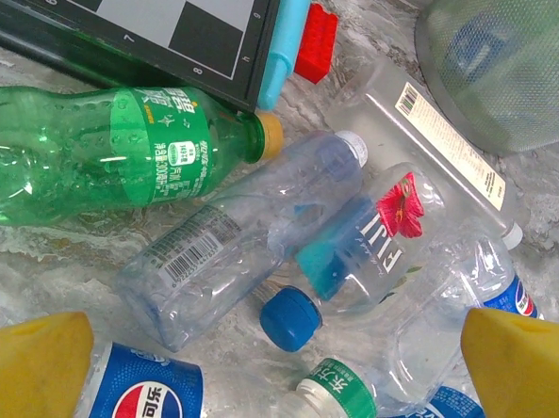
Query: Shifting the loose blue cap located at column 290, row 319 which way, left or right in the camera view, would widen the horizontal gap between it and the green bottle located at column 106, row 154?
Result: right
Query: Which of the two gets the smaller horizontal pixel coordinate, the loose blue cap located at column 290, row 319 or the green bottle located at column 106, row 154?
Result: the green bottle
